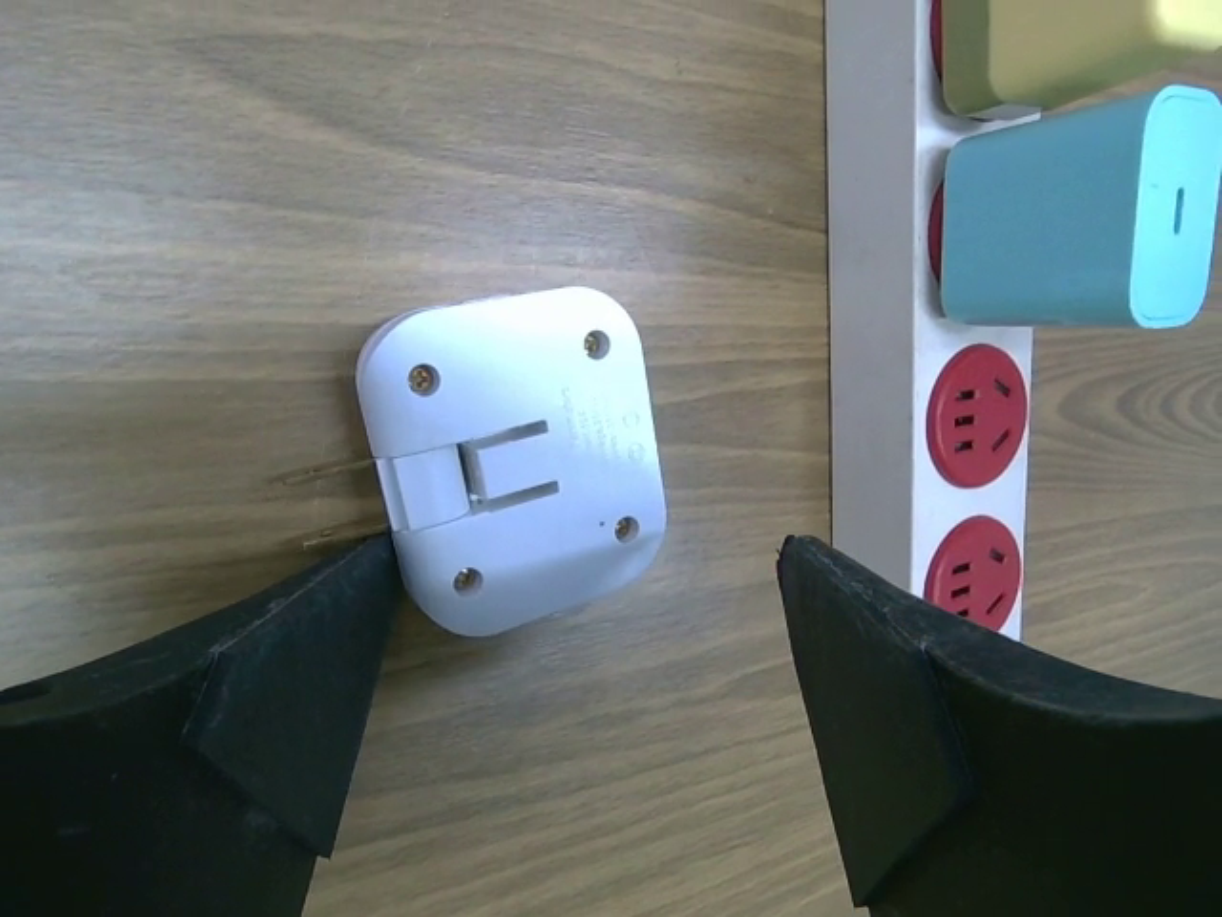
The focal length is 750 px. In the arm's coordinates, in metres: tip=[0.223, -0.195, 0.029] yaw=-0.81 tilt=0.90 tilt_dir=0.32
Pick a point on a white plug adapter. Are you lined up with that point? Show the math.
White plug adapter: pixel (506, 411)
Where the gripper would land, going straight down: (577, 546)
Offset right in the image ≈ -0.016 m
Offset up in the image ≈ 0.029 m
Image right, in the arm's axes = (cos(yaw), sin(yaw)) = (cos(-0.81), sin(-0.81)) = (0.689, -0.724)
Image up, in the arm's axes = (-sin(yaw), cos(yaw)) = (0.724, 0.689)
Move = offset right × image right + offset up × image up = -0.016 × (0.689, -0.724) + 0.029 × (0.724, 0.689) = (0.010, 0.032) m
Target = tip + move = (0.223, -0.195) + (0.010, 0.032) = (0.233, -0.163) m
Distance to move = √(0.010² + 0.032²) = 0.034 m
Lined up (within 0.02 m)? 0.034 ≥ 0.02, so no
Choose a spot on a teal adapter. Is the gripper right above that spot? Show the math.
Teal adapter: pixel (1079, 220)
Where the gripper would land, going straight down: (577, 546)
Offset right in the image ≈ 0.082 m
Offset up in the image ≈ 0.063 m
Image right, in the arm's axes = (cos(yaw), sin(yaw)) = (cos(-0.81), sin(-0.81)) = (0.689, -0.724)
Image up, in the arm's axes = (-sin(yaw), cos(yaw)) = (0.724, 0.689)
Move = offset right × image right + offset up × image up = 0.082 × (0.689, -0.724) + 0.063 × (0.724, 0.689) = (0.102, -0.016) m
Target = tip + move = (0.223, -0.195) + (0.102, -0.016) = (0.325, -0.211) m
Distance to move = √(0.102² + (-0.016)²) = 0.103 m
Lined up (within 0.02 m)? 0.103 ≥ 0.02, so no
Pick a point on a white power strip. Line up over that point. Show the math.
White power strip: pixel (892, 132)
Where the gripper would land, going straight down: (577, 546)
Offset right in the image ≈ 0.078 m
Offset up in the image ≈ 0.091 m
Image right, in the arm's axes = (cos(yaw), sin(yaw)) = (cos(-0.81), sin(-0.81)) = (0.689, -0.724)
Image up, in the arm's axes = (-sin(yaw), cos(yaw)) = (0.724, 0.689)
Move = offset right × image right + offset up × image up = 0.078 × (0.689, -0.724) + 0.091 × (0.724, 0.689) = (0.120, 0.006) m
Target = tip + move = (0.223, -0.195) + (0.120, 0.006) = (0.343, -0.189) m
Distance to move = √(0.120² + 0.006²) = 0.120 m
Lined up before moving (within 0.02 m)? 0.120 ≥ 0.02, so no
